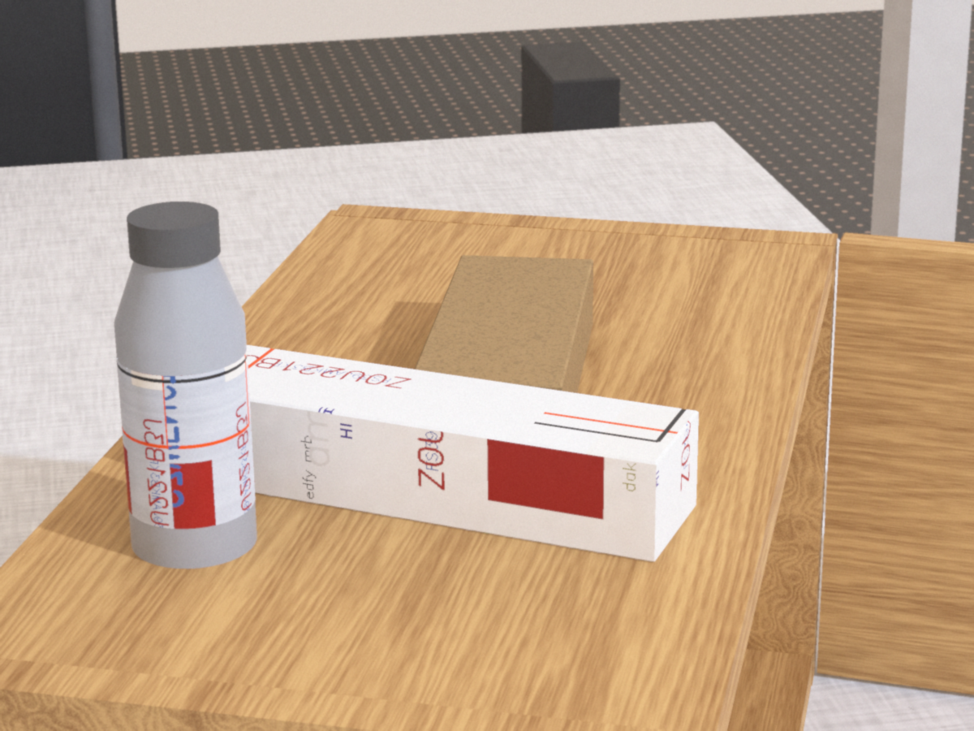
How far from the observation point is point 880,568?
1116mm

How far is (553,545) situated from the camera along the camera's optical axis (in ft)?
2.505

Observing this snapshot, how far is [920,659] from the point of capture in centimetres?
112.8

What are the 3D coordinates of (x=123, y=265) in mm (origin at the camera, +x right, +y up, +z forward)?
(-289, 80, 1759)

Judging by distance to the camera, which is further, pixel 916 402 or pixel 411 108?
pixel 411 108

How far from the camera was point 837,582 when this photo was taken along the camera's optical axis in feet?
3.695

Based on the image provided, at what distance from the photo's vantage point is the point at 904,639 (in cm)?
112.7

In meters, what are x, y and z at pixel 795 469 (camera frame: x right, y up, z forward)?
(0.154, -0.052, 1.099)

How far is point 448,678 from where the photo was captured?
680 millimetres

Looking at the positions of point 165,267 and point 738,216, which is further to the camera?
point 738,216

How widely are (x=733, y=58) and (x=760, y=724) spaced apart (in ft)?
13.589

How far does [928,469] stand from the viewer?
108.9 cm

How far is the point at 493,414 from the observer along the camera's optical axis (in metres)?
0.775

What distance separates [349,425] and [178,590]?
3.43 inches

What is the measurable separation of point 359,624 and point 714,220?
3.856ft

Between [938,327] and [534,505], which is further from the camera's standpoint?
[938,327]

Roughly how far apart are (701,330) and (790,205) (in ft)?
3.122

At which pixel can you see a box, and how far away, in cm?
[472,452], 76.2 cm
